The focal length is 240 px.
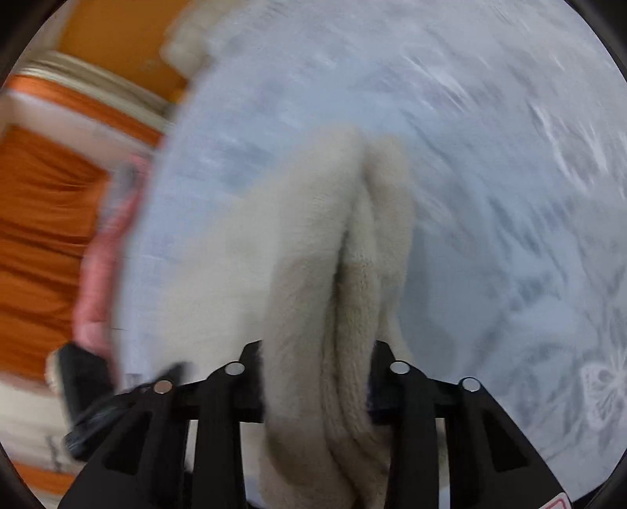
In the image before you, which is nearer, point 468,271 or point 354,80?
point 468,271

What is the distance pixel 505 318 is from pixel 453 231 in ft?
0.235

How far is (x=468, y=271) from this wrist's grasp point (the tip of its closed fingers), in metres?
0.109

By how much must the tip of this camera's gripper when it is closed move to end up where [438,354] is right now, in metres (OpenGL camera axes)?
(0.084, -0.026, -0.009)

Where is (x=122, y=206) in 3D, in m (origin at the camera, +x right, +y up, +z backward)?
(-1.344, 0.392, -1.289)

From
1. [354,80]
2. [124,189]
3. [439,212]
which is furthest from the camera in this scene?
[124,189]

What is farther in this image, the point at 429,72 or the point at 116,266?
the point at 116,266

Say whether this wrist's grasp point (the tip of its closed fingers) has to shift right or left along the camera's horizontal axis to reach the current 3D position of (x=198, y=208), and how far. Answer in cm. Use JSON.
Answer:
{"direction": "left", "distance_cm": 20.6}

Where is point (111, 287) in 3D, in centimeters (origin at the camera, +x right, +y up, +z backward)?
(-127.3, -15.8, -113.0)

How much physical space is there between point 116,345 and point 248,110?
5.038ft

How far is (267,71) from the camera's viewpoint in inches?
16.27

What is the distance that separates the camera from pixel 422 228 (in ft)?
0.542

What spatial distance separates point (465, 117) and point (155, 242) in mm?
642

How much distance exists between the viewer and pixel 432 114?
0.175 meters

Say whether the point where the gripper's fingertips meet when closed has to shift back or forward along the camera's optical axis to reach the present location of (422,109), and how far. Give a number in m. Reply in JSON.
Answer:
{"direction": "forward", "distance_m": 0.053}

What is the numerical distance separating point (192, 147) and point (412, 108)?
1.855ft

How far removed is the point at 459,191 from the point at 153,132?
2.111 metres

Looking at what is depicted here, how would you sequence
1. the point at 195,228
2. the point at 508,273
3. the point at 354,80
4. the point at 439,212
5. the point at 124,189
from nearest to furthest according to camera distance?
the point at 508,273 < the point at 439,212 < the point at 354,80 < the point at 195,228 < the point at 124,189

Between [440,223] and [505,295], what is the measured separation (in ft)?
0.231

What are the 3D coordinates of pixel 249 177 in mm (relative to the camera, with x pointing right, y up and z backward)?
(-89, 120, -318)

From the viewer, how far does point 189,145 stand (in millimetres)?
557

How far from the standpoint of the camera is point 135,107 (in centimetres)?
129.2

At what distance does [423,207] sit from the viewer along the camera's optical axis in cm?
16.8

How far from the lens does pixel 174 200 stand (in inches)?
19.59

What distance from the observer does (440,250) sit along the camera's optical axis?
154mm

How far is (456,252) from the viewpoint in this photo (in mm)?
146

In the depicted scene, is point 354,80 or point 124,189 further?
point 124,189
